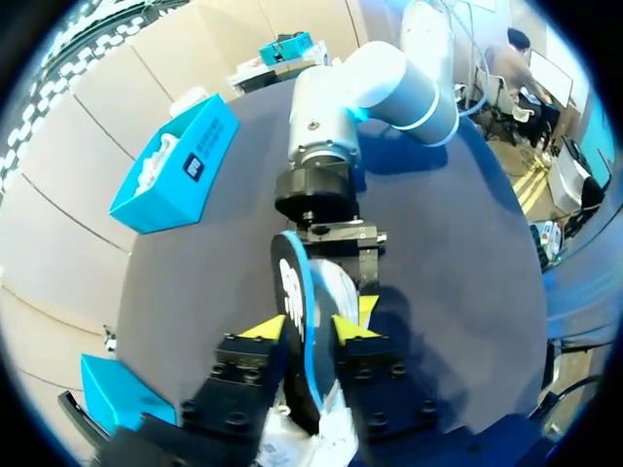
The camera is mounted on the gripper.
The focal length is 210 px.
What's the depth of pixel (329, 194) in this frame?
6.5 inches
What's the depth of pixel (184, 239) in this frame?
15.6 inches
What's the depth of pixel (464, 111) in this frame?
12.3 inches
